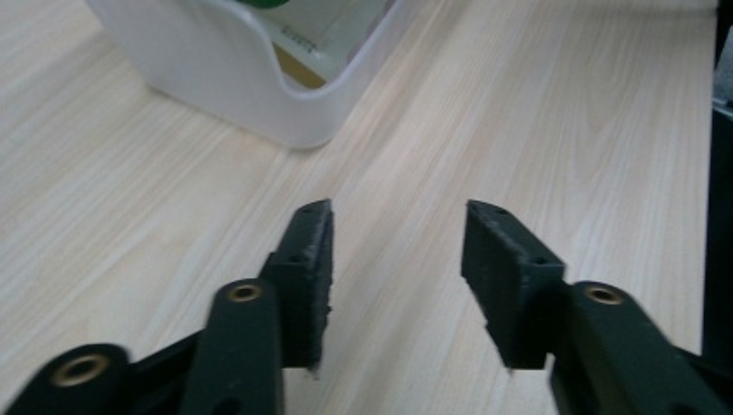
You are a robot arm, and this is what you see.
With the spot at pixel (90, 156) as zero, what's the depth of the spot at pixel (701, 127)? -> 37 millimetres behind.
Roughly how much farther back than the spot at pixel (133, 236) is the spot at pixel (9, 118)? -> Close to 29 millimetres.
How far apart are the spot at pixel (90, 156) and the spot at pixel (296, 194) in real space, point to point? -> Straight line: 116 millimetres.
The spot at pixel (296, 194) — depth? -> Depth: 200 millimetres.
